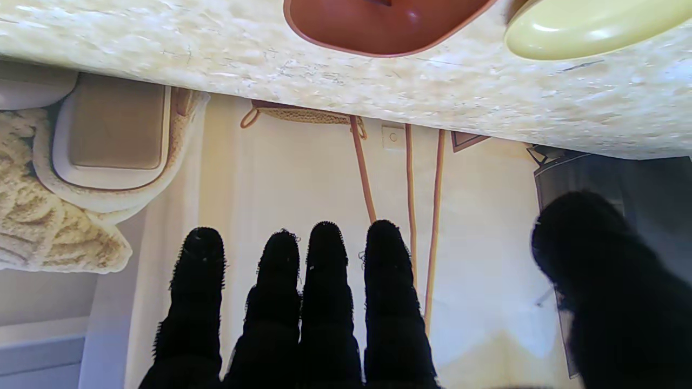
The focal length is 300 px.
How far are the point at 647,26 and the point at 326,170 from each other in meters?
0.347

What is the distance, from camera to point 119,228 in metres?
0.306

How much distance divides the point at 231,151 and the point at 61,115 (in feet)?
0.571

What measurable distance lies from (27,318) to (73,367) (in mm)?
59

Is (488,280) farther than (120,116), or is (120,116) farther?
(488,280)

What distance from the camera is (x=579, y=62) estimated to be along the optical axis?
10.61 inches

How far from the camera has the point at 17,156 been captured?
27.6 cm

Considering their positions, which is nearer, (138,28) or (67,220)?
(138,28)

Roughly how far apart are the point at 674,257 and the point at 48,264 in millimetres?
1127

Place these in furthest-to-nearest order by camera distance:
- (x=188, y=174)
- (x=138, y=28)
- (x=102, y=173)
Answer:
(x=188, y=174)
(x=102, y=173)
(x=138, y=28)

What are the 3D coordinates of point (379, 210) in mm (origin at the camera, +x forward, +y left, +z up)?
(482, -75, -28)

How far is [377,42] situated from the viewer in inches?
7.23

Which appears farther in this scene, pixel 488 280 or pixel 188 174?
pixel 488 280

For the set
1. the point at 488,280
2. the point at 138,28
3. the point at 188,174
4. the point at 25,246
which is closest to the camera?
the point at 138,28

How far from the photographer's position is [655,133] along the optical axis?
50.1cm

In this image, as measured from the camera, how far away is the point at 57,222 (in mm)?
277

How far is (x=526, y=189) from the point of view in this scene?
60.4cm

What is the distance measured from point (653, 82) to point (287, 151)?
0.424 metres

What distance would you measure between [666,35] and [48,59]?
0.541 meters

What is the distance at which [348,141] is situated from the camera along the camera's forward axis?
0.472 meters

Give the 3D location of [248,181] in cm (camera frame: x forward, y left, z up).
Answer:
(38.4, 11.0, 1.5)

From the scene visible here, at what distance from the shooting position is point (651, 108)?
0.387 m

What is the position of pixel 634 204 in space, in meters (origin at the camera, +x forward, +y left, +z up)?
(0.694, -0.720, -0.027)
